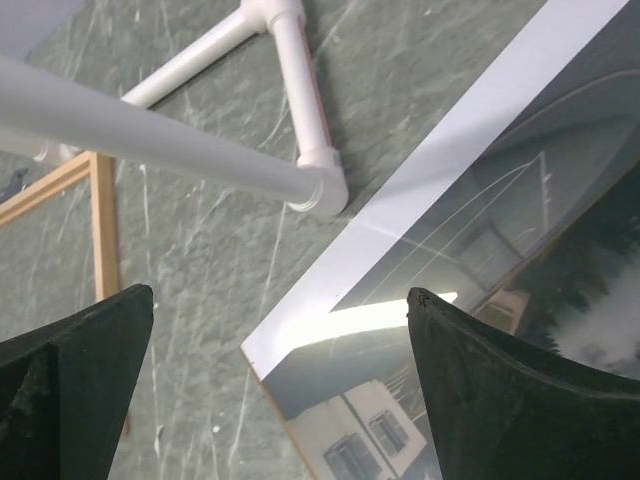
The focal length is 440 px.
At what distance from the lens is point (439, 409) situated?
0.385ft

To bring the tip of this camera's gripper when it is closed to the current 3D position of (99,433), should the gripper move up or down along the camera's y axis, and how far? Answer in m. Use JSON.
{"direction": "down", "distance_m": 0.031}

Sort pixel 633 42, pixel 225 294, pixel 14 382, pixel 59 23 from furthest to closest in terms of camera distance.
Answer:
pixel 59 23 > pixel 225 294 > pixel 633 42 > pixel 14 382

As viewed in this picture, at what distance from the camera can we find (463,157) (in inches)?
11.59

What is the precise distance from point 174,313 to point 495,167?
324mm

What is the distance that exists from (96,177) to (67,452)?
48.0 centimetres

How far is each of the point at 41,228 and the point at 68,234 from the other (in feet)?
0.249

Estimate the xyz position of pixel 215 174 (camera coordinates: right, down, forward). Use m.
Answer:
(-0.057, -0.036, 0.235)

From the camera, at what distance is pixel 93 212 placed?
49.6cm

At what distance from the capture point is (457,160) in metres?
0.296

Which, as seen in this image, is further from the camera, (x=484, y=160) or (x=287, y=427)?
(x=287, y=427)

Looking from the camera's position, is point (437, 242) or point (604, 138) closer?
point (604, 138)

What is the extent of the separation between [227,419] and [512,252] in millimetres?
276

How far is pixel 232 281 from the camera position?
398mm

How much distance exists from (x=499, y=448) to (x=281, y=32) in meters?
0.353

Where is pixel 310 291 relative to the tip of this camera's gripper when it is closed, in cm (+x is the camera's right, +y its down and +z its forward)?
(0.6, 2.3, 19.8)

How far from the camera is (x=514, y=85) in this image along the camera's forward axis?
282 mm

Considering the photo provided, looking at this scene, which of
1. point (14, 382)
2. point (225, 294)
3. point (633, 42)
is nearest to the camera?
point (14, 382)

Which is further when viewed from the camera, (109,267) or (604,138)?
(109,267)

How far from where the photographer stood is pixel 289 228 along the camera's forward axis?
1.210 ft

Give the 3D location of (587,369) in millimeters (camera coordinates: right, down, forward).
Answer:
(51, 25, 85)

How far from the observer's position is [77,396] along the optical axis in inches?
3.72

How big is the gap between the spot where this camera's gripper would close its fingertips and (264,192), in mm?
133

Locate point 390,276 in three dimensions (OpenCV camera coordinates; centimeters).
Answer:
(5.0, 2.6, 31.2)

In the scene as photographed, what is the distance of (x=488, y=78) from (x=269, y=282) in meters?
0.227

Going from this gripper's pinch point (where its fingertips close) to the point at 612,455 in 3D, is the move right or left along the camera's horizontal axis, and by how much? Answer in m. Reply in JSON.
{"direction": "right", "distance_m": 0.053}

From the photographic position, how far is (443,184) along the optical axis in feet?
0.983
